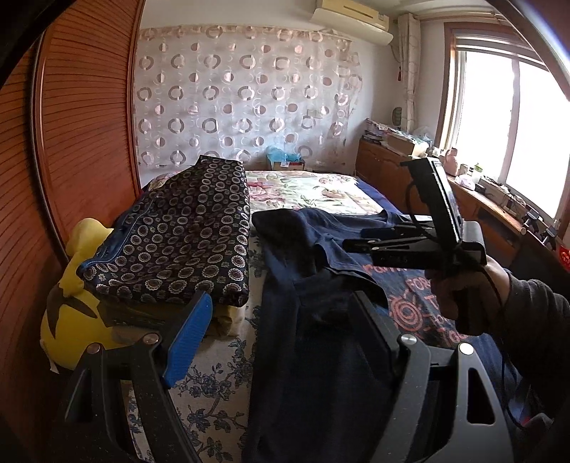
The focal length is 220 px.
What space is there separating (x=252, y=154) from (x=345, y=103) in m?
1.113

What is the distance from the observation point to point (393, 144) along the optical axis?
171.6 cm

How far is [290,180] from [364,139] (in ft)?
4.397

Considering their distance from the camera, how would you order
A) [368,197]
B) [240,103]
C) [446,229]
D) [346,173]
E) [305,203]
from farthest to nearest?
[346,173], [240,103], [368,197], [305,203], [446,229]

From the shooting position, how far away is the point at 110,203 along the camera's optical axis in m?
0.746

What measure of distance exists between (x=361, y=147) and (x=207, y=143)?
161.5 cm

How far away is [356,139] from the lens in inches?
84.21

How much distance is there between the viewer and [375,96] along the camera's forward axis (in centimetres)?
188.5

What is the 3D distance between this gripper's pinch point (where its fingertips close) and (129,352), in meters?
0.090

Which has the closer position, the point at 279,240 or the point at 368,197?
the point at 279,240

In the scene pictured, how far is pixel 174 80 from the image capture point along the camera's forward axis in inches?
54.98

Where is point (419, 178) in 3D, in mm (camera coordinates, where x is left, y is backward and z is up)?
(-140, -181, 61)

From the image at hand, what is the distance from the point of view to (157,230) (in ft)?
0.840

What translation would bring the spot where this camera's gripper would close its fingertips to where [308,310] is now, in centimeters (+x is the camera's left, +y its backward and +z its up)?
(-3.1, -9.4, -4.0)

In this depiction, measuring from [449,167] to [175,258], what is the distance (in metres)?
2.028

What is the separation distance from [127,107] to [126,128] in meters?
0.110

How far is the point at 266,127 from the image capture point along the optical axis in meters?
1.888

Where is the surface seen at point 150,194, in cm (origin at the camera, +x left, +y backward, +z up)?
(23.0, -33.9, 8.0)

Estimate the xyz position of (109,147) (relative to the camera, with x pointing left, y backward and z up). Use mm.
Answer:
(737, -684, 403)

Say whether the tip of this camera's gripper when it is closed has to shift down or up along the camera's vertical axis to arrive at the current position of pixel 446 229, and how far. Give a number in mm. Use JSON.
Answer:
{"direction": "up", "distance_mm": 45}

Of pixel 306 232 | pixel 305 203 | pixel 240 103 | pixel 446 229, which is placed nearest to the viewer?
pixel 446 229

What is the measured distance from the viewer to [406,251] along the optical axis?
0.198 metres

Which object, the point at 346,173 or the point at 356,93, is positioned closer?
the point at 356,93

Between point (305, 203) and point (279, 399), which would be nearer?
point (279, 399)

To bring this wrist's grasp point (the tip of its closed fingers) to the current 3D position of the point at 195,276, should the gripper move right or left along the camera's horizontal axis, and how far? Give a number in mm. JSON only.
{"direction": "left", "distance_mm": 72}

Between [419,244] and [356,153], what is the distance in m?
2.359

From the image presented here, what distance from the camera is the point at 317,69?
162.4 centimetres
